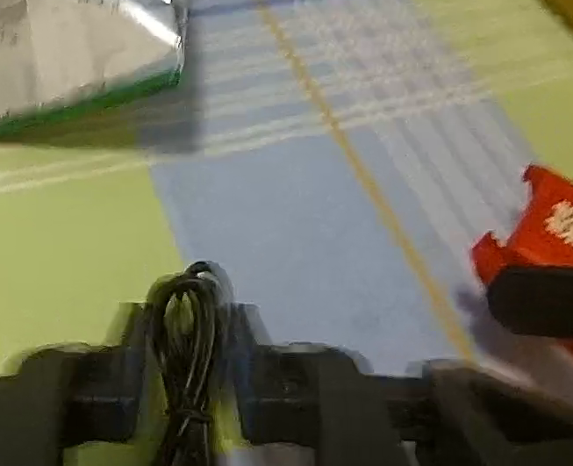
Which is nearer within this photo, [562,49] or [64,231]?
[64,231]

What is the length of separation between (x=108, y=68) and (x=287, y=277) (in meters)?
0.086

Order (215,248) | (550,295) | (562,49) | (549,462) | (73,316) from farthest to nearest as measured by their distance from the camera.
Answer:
(562,49)
(215,248)
(73,316)
(550,295)
(549,462)

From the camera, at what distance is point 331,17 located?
0.271 m

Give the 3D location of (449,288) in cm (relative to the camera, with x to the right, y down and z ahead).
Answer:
(5.2, 1.8, 20.5)

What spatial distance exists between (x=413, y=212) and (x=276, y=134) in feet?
0.181

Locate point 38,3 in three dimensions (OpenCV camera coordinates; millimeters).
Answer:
(-83, -77, 201)

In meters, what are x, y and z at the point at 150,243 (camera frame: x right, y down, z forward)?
(-0.041, 0.003, 0.197)

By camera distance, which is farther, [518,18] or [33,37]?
[518,18]

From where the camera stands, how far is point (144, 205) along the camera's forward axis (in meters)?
0.204

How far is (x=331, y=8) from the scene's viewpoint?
0.274 meters

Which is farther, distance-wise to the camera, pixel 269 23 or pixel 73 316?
pixel 269 23

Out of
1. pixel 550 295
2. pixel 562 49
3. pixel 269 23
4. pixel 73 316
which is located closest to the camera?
pixel 550 295

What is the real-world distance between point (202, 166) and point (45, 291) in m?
0.068

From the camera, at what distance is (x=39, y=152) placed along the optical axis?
0.208m

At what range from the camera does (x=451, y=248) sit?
0.701ft

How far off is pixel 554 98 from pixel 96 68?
0.628 ft

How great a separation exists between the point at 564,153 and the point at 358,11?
108 mm

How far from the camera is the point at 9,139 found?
0.209 meters

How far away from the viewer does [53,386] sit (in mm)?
89

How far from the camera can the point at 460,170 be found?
0.768 feet

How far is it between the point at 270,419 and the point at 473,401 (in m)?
0.032

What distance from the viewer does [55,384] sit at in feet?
0.293
